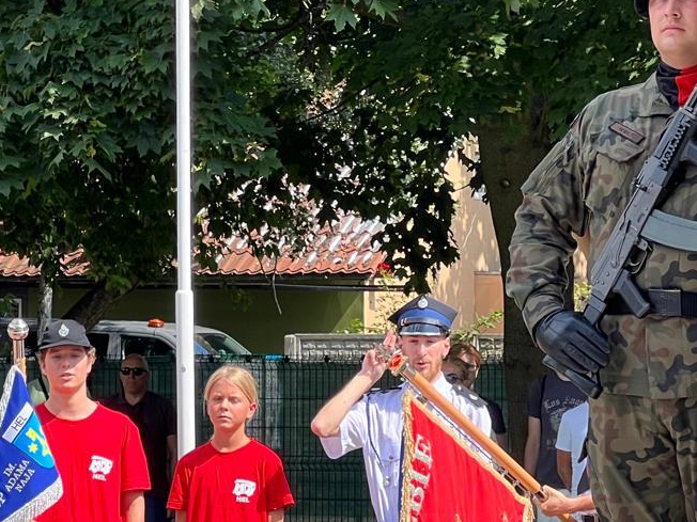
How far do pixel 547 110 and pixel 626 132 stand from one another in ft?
32.7

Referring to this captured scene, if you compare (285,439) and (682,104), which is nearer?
(682,104)

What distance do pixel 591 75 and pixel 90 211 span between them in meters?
4.59

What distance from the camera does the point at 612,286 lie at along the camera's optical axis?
603 cm

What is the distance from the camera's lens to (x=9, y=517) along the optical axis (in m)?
9.49

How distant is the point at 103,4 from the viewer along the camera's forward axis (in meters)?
15.6

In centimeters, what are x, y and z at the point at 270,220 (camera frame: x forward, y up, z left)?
(2095, 34, 65)

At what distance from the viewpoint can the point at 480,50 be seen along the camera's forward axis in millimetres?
16228

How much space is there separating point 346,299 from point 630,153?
43.0 meters

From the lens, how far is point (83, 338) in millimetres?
10084

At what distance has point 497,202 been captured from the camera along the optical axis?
18.3 metres

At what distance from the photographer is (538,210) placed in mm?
6383

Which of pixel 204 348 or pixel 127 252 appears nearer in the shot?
pixel 127 252

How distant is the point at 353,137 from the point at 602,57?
5.19 m

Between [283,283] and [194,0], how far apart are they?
30269 mm

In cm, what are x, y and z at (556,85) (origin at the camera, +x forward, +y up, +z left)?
(1545, 110, -130)

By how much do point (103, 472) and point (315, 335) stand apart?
30.1 metres

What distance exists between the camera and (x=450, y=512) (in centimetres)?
1010

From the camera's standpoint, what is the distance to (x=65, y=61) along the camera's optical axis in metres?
15.4

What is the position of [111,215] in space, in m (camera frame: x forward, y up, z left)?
(18.47, 0.34, 1.75)

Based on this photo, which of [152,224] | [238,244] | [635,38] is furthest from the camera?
[238,244]

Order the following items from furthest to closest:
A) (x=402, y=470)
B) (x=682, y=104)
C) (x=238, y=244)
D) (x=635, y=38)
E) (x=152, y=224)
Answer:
(x=238, y=244) > (x=152, y=224) > (x=635, y=38) > (x=402, y=470) > (x=682, y=104)

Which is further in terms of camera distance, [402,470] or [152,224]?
[152,224]
